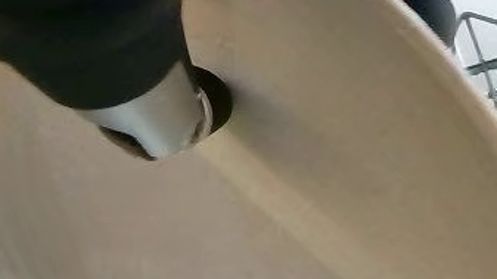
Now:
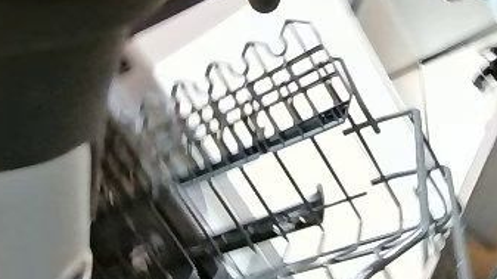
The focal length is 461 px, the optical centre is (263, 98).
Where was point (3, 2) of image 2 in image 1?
on the gripper
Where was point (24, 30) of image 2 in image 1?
on the gripper
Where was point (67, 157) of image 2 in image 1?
on the gripper
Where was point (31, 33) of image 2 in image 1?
on the gripper
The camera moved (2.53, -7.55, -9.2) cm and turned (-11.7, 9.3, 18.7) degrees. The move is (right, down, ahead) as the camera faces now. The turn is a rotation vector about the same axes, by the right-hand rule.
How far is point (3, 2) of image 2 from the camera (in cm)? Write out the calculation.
In image 1: it moves with the camera, so can't triangulate
Depth by eye ≈ 5.3 cm
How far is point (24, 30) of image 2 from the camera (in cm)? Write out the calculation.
In image 1: it moves with the camera, so can't triangulate
Depth by eye ≈ 5.6 cm
